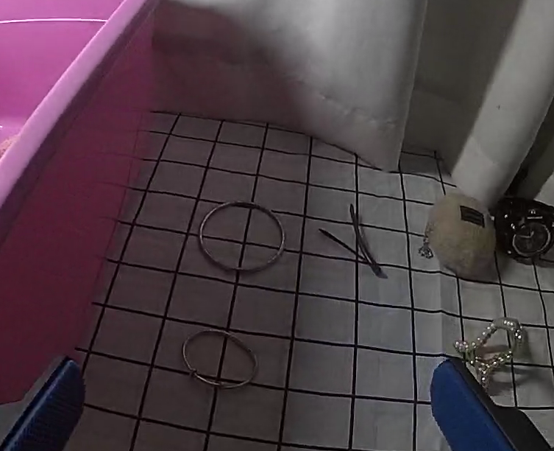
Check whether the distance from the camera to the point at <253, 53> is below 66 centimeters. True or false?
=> True
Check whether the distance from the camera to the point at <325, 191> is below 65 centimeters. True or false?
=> True
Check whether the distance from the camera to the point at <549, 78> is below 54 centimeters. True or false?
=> True
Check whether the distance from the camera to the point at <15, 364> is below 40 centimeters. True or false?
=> True
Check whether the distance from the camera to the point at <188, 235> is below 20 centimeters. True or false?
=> False
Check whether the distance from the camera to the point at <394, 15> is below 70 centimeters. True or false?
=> True
